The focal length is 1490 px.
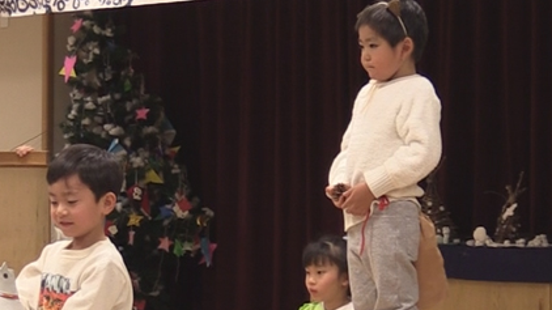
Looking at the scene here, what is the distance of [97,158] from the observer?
12.4 ft

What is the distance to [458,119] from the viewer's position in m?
6.72

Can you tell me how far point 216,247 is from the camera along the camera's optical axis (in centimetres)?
749

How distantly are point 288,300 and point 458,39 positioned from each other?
151 cm

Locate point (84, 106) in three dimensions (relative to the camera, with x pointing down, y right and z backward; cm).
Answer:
(-23, -91, -704)

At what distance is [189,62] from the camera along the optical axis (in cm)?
760

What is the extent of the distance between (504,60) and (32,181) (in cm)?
211

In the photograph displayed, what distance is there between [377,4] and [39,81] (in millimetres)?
3776

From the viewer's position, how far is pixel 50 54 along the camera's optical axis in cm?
744

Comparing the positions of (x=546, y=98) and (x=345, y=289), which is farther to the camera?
(x=546, y=98)

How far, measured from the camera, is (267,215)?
732cm

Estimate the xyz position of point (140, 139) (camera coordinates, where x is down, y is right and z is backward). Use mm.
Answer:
(-77, -656, -7218)

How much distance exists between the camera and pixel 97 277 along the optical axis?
369 cm

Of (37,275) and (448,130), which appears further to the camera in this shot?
(448,130)

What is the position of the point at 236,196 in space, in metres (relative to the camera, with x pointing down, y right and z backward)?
(0.21, -0.20, -7.44)

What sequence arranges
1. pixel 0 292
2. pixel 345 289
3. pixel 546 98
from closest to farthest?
pixel 0 292, pixel 345 289, pixel 546 98

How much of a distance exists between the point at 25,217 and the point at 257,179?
168cm

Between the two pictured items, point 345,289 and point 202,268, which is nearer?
point 345,289

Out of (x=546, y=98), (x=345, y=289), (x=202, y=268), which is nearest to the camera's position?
(x=345, y=289)

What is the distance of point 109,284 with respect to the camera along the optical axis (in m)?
3.70

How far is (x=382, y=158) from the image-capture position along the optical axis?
12.8ft

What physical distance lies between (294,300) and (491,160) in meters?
1.22

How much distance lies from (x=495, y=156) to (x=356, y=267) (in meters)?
2.77
